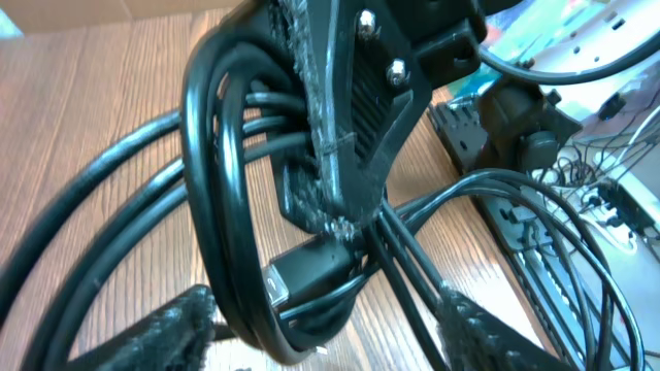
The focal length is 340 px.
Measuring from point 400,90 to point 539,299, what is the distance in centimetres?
34.5

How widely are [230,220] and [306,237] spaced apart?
14.02 inches

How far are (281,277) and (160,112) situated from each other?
1.753 ft

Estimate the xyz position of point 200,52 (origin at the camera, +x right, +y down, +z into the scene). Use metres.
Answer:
(-0.028, -0.029, 0.072)

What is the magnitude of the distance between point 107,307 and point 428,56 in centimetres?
42.3

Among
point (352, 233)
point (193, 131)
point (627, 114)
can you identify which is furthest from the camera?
point (627, 114)

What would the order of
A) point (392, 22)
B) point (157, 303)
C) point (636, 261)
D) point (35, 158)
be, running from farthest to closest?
point (636, 261)
point (35, 158)
point (157, 303)
point (392, 22)

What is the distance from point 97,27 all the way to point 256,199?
1.875 ft

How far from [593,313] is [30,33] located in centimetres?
104.9

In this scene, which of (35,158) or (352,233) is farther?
(35,158)

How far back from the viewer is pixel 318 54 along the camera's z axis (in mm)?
90

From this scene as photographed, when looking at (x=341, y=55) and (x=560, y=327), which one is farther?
(x=560, y=327)

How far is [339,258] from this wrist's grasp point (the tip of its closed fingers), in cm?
2.0

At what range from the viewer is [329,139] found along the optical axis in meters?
0.085

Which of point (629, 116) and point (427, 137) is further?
point (629, 116)

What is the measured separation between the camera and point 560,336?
335 millimetres

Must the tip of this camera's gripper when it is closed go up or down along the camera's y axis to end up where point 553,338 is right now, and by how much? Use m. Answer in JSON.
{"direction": "down", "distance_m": 0.125}

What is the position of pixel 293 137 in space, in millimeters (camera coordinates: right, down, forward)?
(-11, -14, 97)

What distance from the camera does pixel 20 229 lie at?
0.430 m

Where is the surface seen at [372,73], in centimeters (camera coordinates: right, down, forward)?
(1.5, -3.9, 11.8)

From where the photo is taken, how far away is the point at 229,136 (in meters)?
0.067

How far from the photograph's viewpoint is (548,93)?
29.5 cm

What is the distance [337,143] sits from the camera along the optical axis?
3.36 inches

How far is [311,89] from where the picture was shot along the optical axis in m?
0.090

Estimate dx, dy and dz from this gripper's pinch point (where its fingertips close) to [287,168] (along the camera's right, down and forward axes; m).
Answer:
(-0.012, -0.039, 0.002)

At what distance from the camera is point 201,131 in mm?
66

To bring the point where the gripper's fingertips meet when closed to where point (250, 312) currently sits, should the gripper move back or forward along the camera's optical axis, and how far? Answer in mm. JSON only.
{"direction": "back", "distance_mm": 23}
